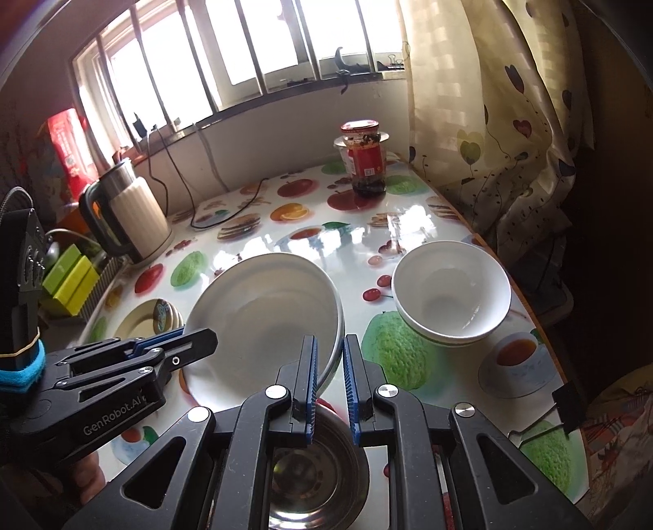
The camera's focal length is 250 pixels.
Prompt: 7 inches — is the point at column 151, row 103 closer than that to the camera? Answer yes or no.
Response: No

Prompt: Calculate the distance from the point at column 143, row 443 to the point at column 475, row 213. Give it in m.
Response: 0.696 metres

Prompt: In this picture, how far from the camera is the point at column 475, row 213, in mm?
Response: 463 millimetres

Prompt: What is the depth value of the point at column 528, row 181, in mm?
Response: 385 millimetres

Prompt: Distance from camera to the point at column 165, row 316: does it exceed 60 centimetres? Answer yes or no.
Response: No

